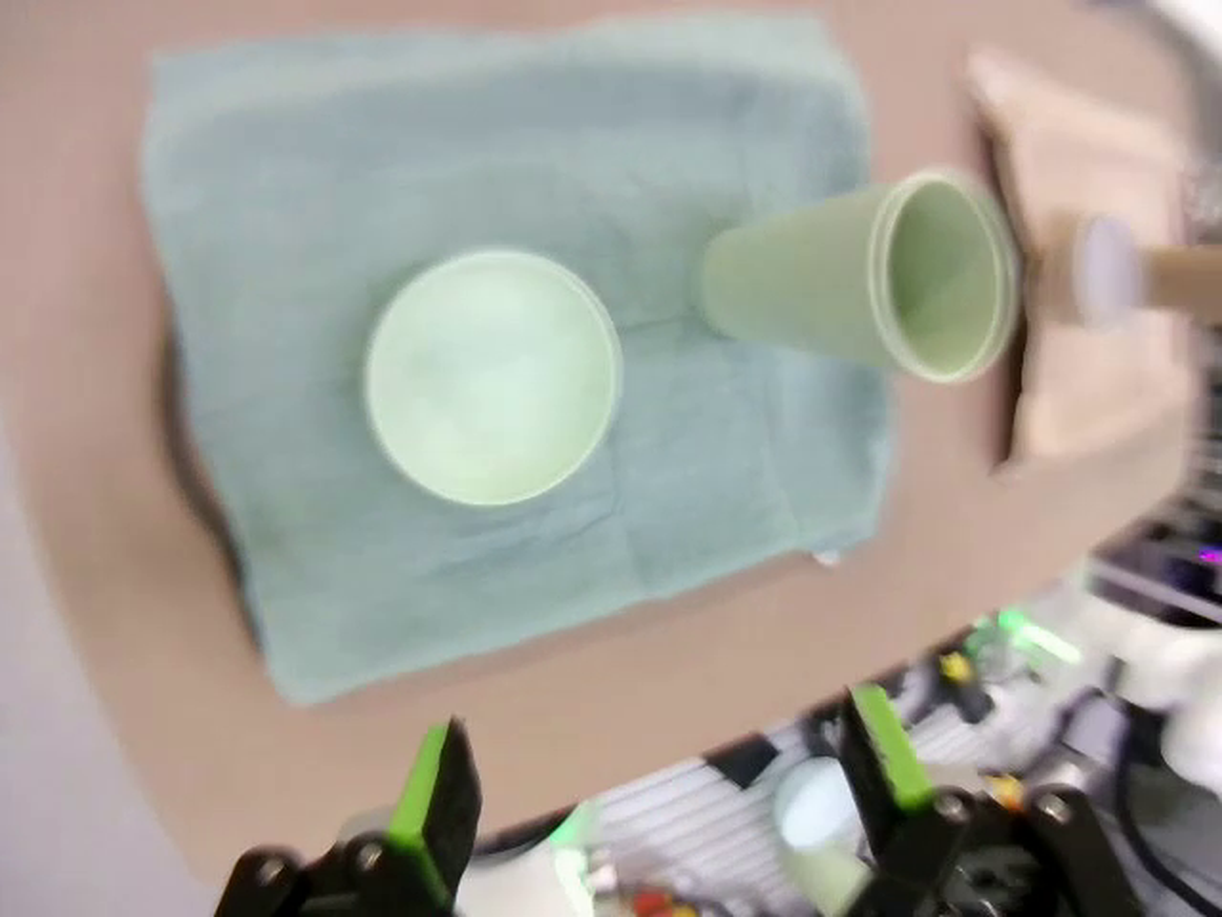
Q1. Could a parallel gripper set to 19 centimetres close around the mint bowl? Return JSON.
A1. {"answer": true}

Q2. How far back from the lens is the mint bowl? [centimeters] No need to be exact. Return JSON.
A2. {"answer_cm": 34}

